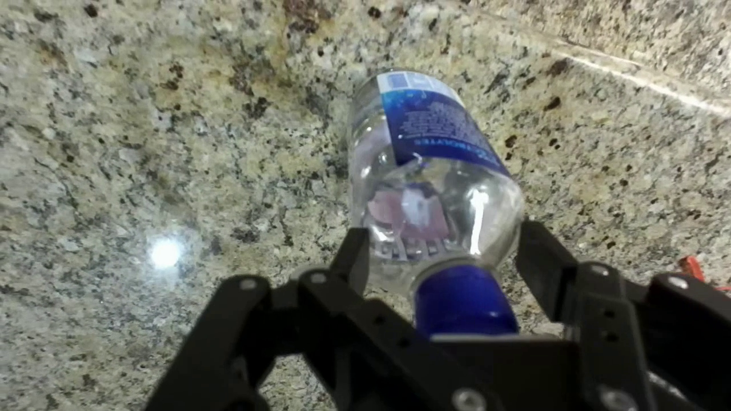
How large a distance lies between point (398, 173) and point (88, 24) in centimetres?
20.0

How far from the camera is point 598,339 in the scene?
8.7cm

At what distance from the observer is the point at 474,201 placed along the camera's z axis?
0.155m

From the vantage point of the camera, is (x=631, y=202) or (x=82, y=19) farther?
(x=631, y=202)

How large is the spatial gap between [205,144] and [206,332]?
0.205 m

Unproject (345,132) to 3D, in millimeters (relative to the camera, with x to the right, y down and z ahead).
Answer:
(-15, -49, 276)

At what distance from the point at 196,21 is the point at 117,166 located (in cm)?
11.5

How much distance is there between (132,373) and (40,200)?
20.0 cm

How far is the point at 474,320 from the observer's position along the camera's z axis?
0.406 feet

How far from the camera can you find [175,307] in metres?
0.357

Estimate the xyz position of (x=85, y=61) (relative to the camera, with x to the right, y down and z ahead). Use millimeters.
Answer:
(-163, -84, 242)

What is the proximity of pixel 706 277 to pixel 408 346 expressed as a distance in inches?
16.52

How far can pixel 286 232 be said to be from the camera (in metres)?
0.320

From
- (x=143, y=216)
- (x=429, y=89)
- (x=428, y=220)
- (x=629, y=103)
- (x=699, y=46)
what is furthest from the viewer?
(x=699, y=46)

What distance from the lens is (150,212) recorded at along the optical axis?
30.2cm

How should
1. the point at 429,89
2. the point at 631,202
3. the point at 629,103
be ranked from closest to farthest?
the point at 429,89, the point at 629,103, the point at 631,202

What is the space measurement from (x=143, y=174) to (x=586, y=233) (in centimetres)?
33.8

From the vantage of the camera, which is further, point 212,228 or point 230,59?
point 212,228

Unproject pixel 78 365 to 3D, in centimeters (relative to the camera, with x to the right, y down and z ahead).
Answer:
(-27.0, 14.8, 39.1)

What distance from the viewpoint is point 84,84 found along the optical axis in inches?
9.79

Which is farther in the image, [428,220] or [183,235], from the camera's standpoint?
[183,235]

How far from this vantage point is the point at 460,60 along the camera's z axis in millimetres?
256

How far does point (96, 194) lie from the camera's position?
0.291 meters
